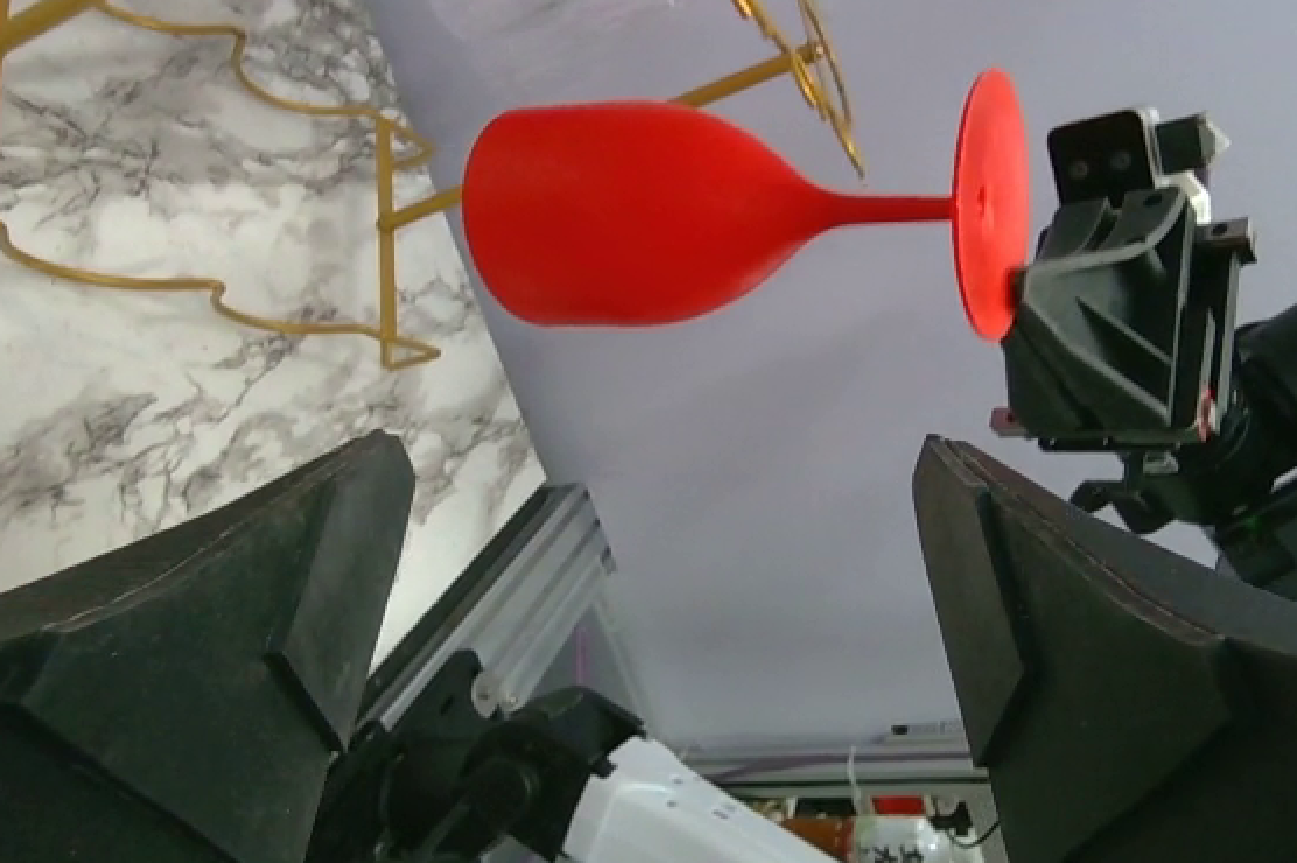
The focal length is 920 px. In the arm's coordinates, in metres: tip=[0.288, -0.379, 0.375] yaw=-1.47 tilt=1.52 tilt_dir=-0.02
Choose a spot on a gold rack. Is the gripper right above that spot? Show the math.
Gold rack: at (1, 29)
Going straight down, the gripper lands: left of the picture
Offset right in the picture ~ -0.020 m (as if seen from straight overhead; perspective puts the point's pixel right of the landing spot)
Offset up in the picture ~ 0.235 m
Picture right, in the arm's axes = (cos(yaw), sin(yaw)) = (cos(-1.47), sin(-1.47)) = (0.101, -0.995)
Picture up, in the arm's axes = (-sin(yaw), cos(yaw)) = (0.995, 0.101)
Move = offset right * picture right + offset up * picture up = -0.020 * (0.101, -0.995) + 0.235 * (0.995, 0.101) = (0.232, 0.044) m
Target = tip + move = (0.288, -0.379) + (0.232, 0.044) = (0.520, -0.335) m
Distance to move = sqrt(0.232**2 + 0.044**2) = 0.236 m
Lined up (within 0.02 m)? 0.236 >= 0.02, so no
